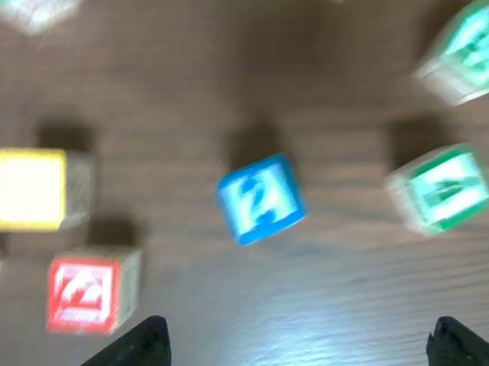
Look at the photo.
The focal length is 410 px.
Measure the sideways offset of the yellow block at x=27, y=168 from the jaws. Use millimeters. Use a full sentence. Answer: Measured sideways from the fingers, the position of the yellow block at x=27, y=168 is 113 millimetres left.
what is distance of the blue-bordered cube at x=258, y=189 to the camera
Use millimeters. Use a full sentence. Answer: The camera's distance to the blue-bordered cube at x=258, y=189 comes out to 178 millimetres.
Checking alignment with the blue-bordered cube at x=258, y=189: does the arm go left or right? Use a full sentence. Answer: From the hand's current position, the blue-bordered cube at x=258, y=189 is to the left.
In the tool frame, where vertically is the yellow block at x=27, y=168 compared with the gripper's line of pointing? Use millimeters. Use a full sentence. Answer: According to the wrist camera, the yellow block at x=27, y=168 sits relative to the claw's center line at 6 millimetres up.
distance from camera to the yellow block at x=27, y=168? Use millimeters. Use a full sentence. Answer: The yellow block at x=27, y=168 sits 173 millimetres from the camera.
